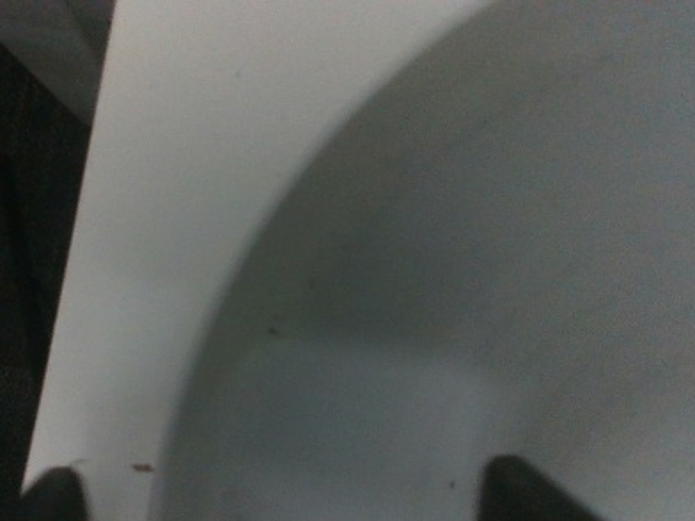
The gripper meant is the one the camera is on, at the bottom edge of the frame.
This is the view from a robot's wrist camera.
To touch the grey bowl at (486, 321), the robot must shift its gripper 3.6 centimeters right, 1.8 centimeters up and 3.3 centimeters forward.
